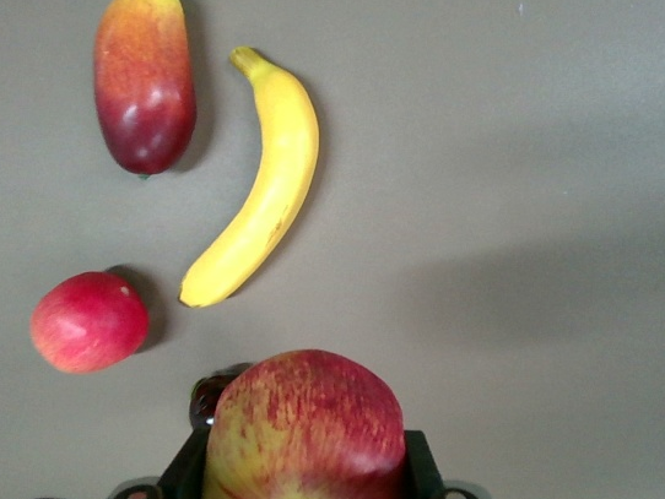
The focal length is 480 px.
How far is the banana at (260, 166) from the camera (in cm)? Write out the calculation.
Physical span ~ 15.9 cm
Edge pixels: (234, 290), (282, 67)
Apparent span = sqrt((282 - 234)**2 + (290 - 67)**2) = 228 px
Distance = focal length * physical span / apparent span = 480 * 15.9 / 228 = 33.5 cm
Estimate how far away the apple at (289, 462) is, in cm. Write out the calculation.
Physical span ~ 5.6 cm
Edge pixels: (206, 462), (405, 462)
Apparent span = 405 - 206 = 199 px
Distance = focal length * physical span / apparent span = 480 * 5.6 / 199 = 13.5 cm
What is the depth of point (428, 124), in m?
0.331
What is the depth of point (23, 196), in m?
0.387
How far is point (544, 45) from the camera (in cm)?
30.9
